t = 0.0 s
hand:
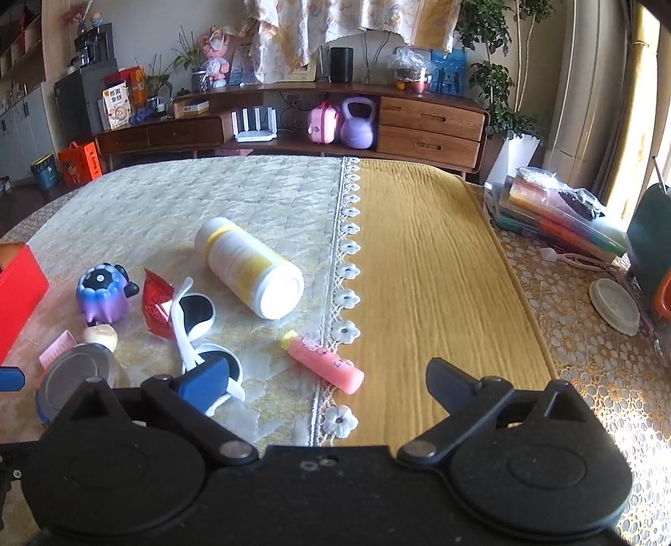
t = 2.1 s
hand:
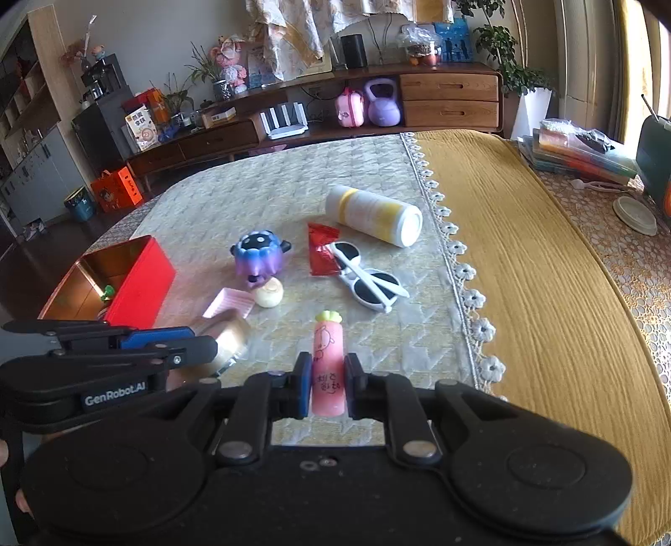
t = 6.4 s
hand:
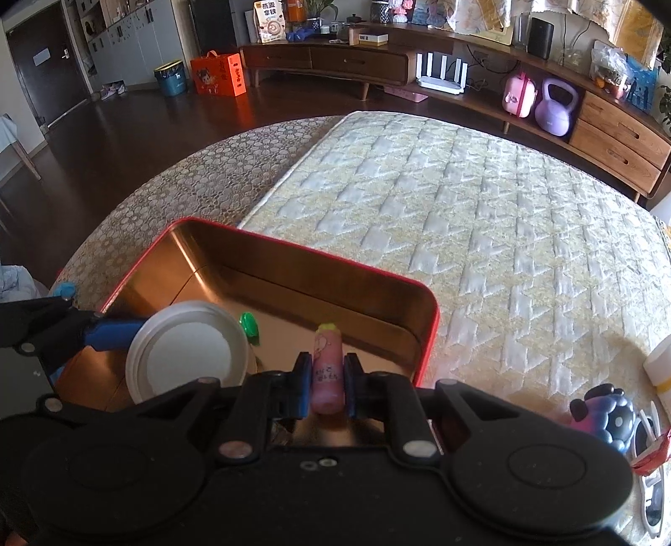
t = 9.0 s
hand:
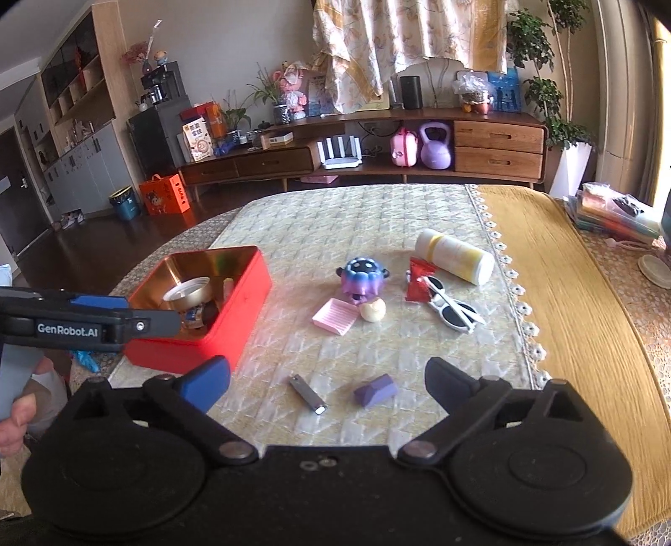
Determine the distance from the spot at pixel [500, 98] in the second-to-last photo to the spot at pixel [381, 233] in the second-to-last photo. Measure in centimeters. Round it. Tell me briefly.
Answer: It's about 154 centimetres.
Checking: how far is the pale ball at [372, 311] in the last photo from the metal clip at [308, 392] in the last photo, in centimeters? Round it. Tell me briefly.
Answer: Around 12 centimetres.
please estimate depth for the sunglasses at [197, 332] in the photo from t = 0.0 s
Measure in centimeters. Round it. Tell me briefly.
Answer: Looks like 22 centimetres.
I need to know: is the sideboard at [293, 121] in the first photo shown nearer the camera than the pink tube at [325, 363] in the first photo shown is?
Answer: no
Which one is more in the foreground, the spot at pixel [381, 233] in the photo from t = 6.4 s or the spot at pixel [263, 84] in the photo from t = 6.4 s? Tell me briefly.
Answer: I'd say the spot at pixel [381, 233] in the photo from t = 6.4 s.
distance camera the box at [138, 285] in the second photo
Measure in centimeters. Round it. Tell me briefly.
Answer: Looks like 30 centimetres.
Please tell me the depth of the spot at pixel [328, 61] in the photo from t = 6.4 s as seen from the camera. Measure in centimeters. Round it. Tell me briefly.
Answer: Depth: 138 centimetres.
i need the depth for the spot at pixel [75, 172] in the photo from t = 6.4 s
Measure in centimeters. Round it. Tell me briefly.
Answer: Depth: 155 centimetres.
